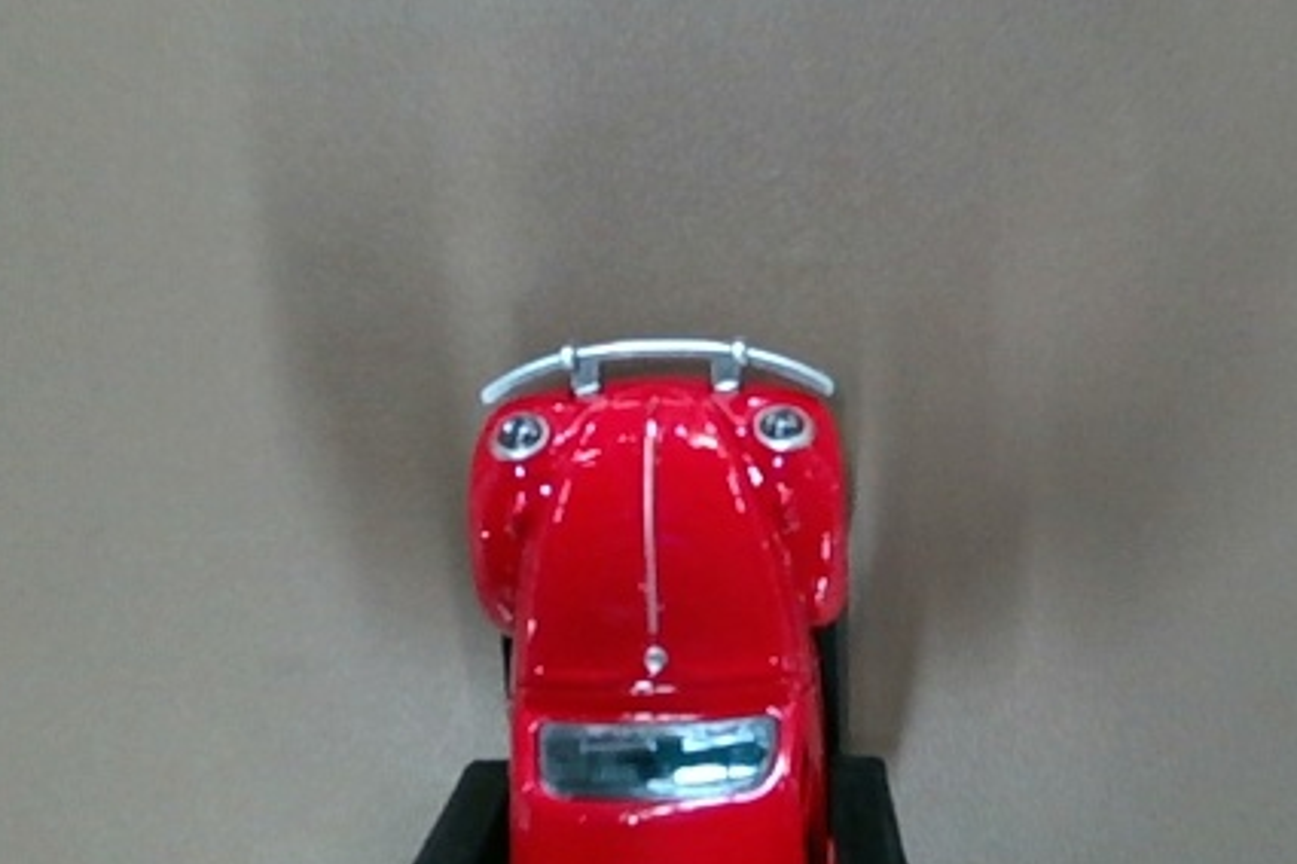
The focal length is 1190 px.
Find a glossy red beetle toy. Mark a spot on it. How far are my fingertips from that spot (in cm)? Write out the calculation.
Where the fingertips would meet: at (676, 824), depth ≈ 16.4 cm
Glossy red beetle toy: at (657, 514), depth ≈ 13.3 cm
Forward = object depth − fingertip depth = 13.3 − 16.4 = -3.1 cm
Right of the fingertips ≈ 0.0 cm
Down from the fingertips ≈ -4.7 cm
Total distance = √(forward² + right² + down²) = √((-3.1)² + 0.0² + (-4.7)²) = 5.6 cm
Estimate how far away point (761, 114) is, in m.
0.145
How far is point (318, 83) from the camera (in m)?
0.145
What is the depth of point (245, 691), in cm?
16.0
